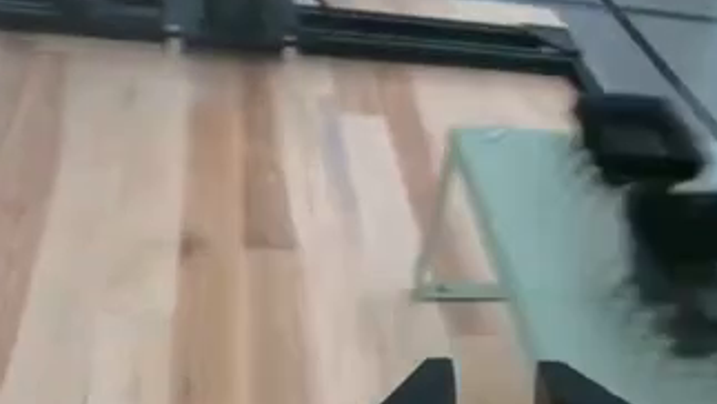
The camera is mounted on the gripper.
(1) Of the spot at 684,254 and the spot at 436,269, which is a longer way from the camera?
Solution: The spot at 436,269 is further.
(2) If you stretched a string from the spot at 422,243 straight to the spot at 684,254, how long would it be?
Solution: ~9.4 inches
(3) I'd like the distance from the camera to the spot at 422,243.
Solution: 21.5 inches from the camera.
